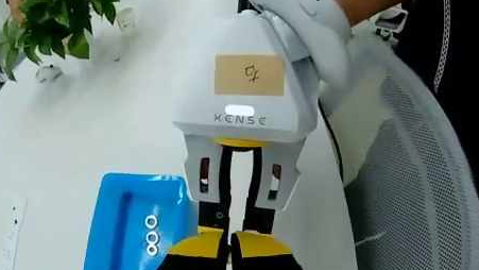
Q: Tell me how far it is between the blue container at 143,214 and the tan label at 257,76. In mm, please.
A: That's roughly 281 millimetres.
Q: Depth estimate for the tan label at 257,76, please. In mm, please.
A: Close to 81 millimetres.
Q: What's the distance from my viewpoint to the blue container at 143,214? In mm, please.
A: It's 288 millimetres away.
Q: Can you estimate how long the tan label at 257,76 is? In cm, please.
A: Approximately 2.6 centimetres.
